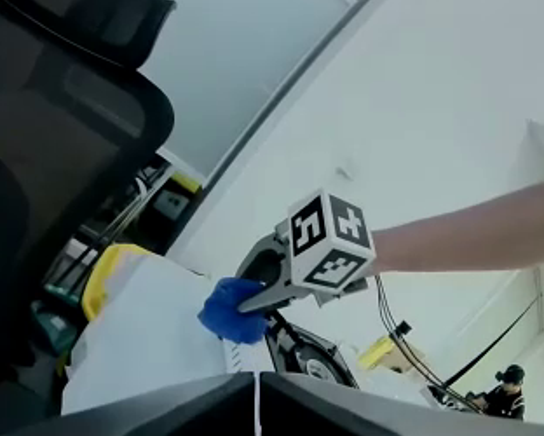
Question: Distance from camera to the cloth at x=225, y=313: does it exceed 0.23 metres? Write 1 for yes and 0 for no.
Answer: 1

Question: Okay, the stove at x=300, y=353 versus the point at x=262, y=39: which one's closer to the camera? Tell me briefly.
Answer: The stove at x=300, y=353, by the look of it.

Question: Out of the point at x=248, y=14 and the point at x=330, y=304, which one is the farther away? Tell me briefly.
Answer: The point at x=330, y=304, by depth.

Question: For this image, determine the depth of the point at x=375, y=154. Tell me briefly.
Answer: Roughly 1.14 metres from the viewpoint.

